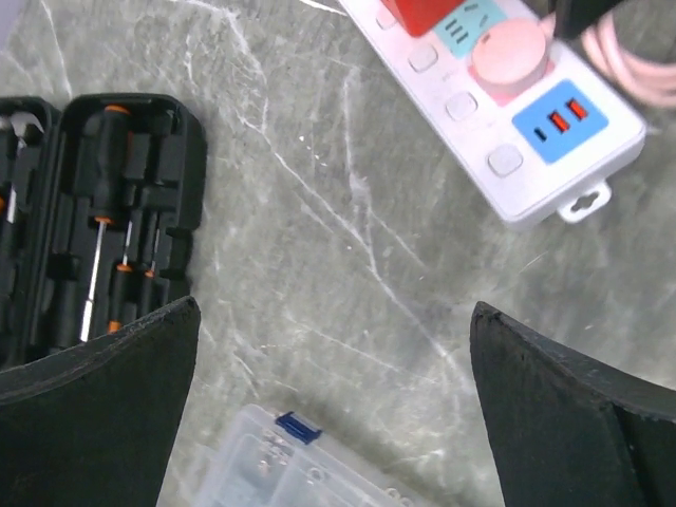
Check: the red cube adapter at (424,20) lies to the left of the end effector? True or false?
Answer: False.
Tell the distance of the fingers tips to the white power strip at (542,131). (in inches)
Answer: roughly 6.0 in
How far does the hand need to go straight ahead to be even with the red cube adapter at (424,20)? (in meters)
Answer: 0.190 m ahead.
